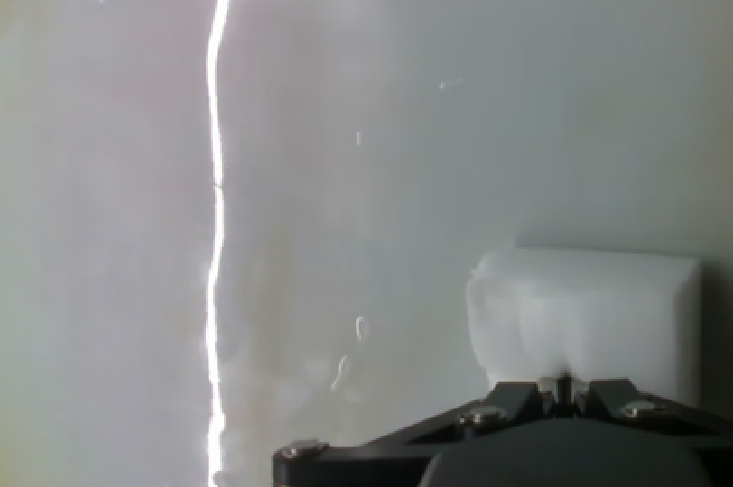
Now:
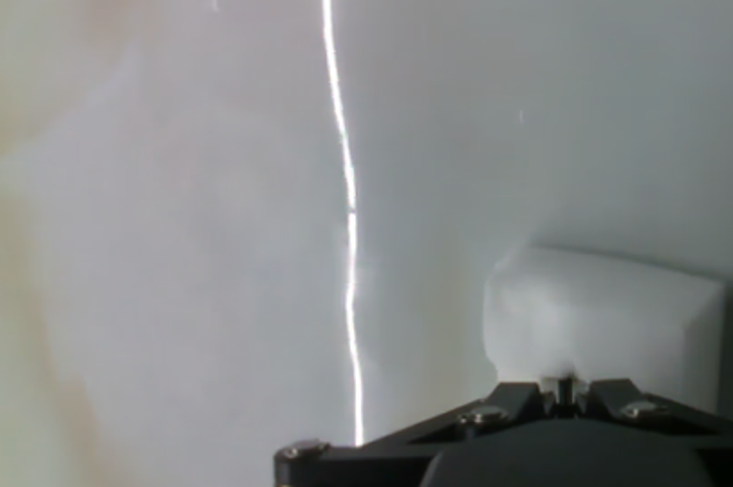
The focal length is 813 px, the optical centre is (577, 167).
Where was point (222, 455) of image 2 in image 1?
[64, 417]
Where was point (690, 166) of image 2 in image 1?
[500, 206]
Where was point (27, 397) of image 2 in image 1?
out of view
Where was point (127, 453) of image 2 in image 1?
out of view
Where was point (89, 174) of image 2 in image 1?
out of view
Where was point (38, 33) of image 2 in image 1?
out of view
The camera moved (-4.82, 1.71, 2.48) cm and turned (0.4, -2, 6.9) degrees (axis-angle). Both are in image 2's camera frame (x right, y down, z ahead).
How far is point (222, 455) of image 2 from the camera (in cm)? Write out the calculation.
Same point in image 1: (64, 417)
Lens distortion: small
With the camera's turn undone = (64, 417) rotated by (-0.4, 2, -6.9) degrees = (135, 475)
Shift in x = 135 − 222 = -87 px
Pixels from centre = 135 − 577 = -442 px
Depth = (focal length × move right − pixels from centre × move ahead) ÷ shift = (813 × (-4.82) − (-442) × 2.48) ÷ (-87) = (-3918.66 − (-1096.16)) ÷ (-87) = -2822.5 ÷ (-87) = 32.4 cm
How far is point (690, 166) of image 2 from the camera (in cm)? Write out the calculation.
Same point in image 1: (500, 206)
Lens distortion: small
With the camera's turn undone = (500, 206) rotated by (-0.4, 2, -6.9) degrees = (534, 219)
Shift in x = 534 − 690 = -156 px
Pixels from centre = 534 − 577 = -43 px
Depth = (focal length × move right − pixels from centre × move ahead) ÷ shift = (813 × (-4.82) − (-43) × 2.48) ÷ (-156) = (-3918.66 − (-106.64)) ÷ (-156) = -3812.02 ÷ (-156) = 24.4 cm
